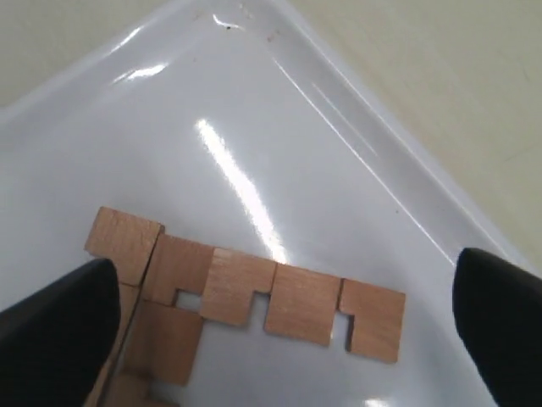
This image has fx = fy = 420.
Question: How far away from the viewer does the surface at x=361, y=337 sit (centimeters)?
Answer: About 15.7 cm

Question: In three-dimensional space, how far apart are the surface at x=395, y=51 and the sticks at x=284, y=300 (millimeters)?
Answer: About 122 mm

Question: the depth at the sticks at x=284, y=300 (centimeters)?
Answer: About 16.0 cm

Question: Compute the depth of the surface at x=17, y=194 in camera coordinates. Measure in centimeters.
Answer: About 17.1 cm

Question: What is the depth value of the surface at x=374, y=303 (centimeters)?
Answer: About 16.0 cm

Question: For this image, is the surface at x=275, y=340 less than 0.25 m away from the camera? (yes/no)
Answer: Yes

